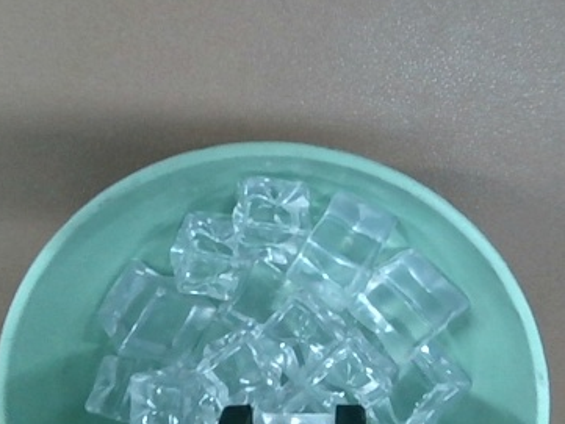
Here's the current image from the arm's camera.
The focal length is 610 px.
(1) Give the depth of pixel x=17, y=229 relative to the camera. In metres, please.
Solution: 0.199 metres from the camera.
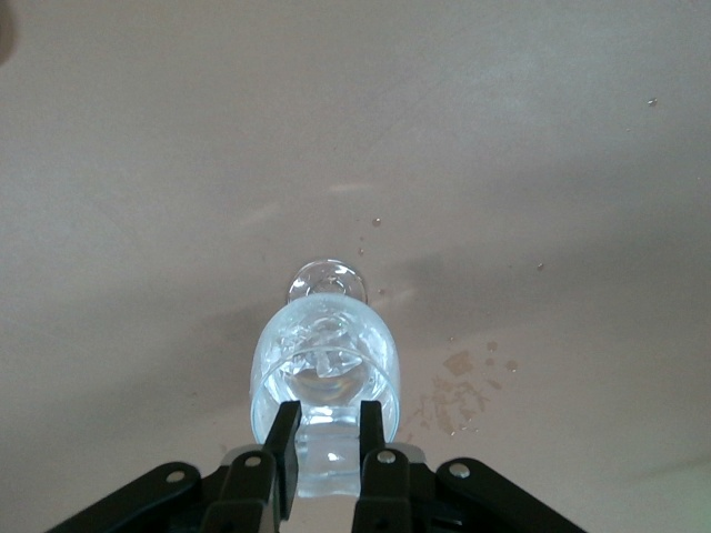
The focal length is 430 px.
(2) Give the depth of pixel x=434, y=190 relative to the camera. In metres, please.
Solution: 0.362 metres from the camera.
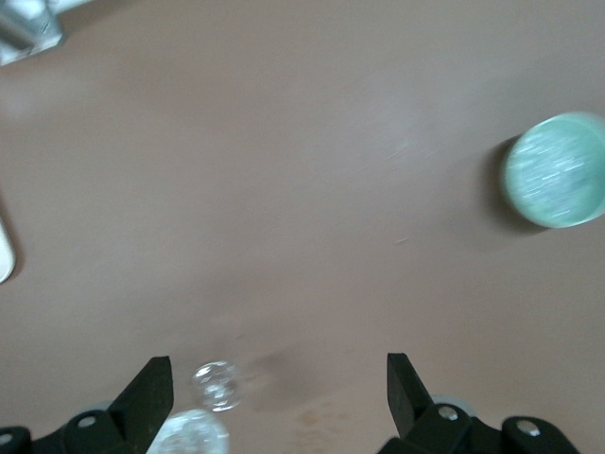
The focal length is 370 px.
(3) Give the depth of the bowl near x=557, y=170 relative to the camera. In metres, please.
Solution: 0.466 metres from the camera.
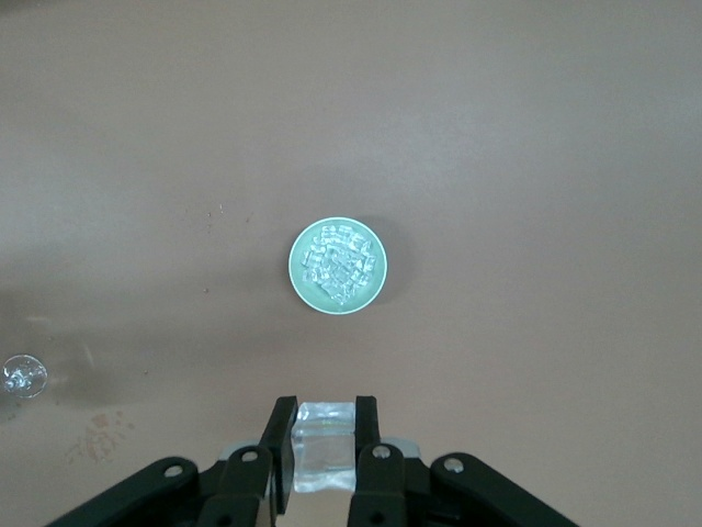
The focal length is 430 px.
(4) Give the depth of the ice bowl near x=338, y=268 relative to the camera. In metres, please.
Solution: 0.601 metres from the camera.
